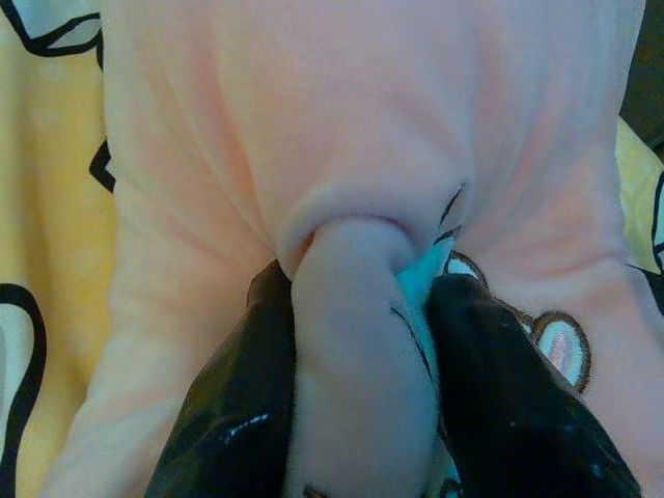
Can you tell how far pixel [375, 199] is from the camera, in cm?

Its depth is about 6.7 centimetres.

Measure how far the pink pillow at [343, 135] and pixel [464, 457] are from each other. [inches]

2.1 inches

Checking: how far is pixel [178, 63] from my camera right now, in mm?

Approximately 81 millimetres.

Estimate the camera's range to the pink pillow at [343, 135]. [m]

0.069 metres or so.

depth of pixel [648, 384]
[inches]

The depth is 4.3 inches.

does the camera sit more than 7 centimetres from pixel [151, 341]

Yes

